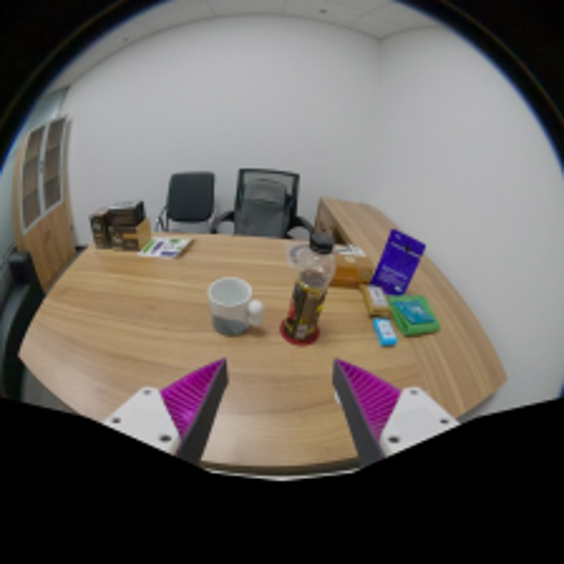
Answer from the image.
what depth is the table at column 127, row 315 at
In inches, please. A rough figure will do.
17 in
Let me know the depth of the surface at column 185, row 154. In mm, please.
1500 mm
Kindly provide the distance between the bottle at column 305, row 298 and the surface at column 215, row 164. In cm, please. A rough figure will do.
168 cm
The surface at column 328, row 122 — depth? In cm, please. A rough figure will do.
143 cm
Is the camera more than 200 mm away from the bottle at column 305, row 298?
yes
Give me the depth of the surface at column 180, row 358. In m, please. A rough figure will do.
0.39 m
